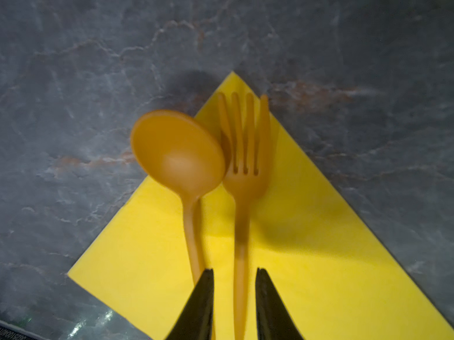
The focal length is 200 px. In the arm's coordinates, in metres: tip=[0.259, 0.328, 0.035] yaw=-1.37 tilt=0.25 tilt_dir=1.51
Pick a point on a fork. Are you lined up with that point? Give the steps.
Fork: pixel (242, 211)
Spot straight below the gripper: (238, 254)
Offset right in the image ≈ 0.002 m
Offset up in the image ≈ 0.025 m
Image right, in the arm's axes = (cos(yaw), sin(yaw)) = (cos(-1.37), sin(-1.37)) = (0.199, -0.980)
Image up, in the arm's axes = (-sin(yaw), cos(yaw)) = (0.980, 0.199)
Move = offset right × image right + offset up × image up = 0.002 × (0.199, -0.980) + 0.025 × (0.980, 0.199) = (0.025, 0.003) m
Goal = tip + move = (0.259, 0.328) + (0.025, 0.003) = (0.284, 0.331) m
Length of the move = √(0.025² + 0.003²) = 0.025 m
Lined up (within 0.02 m)? 0.025 ≥ 0.02, so no
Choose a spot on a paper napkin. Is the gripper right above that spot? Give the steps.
Paper napkin: pixel (314, 256)
Spot straight below the gripper: (238, 254)
Offset right in the image ≈ 0.040 m
Offset up in the image ≈ 0.002 m
Image right, in the arm's axes = (cos(yaw), sin(yaw)) = (cos(-1.37), sin(-1.37)) = (0.199, -0.980)
Image up, in the arm's axes = (-sin(yaw), cos(yaw)) = (0.980, 0.199)
Move = offset right × image right + offset up × image up = 0.040 × (0.199, -0.980) + 0.002 × (0.980, 0.199) = (0.010, -0.039) m
Goal = tip + move = (0.259, 0.328) + (0.010, -0.039) = (0.269, 0.289) m
Length of the move = √(0.010² + (-0.039)²) = 0.040 m
Lined up (within 0.02 m)? 0.040 ≥ 0.02, so no
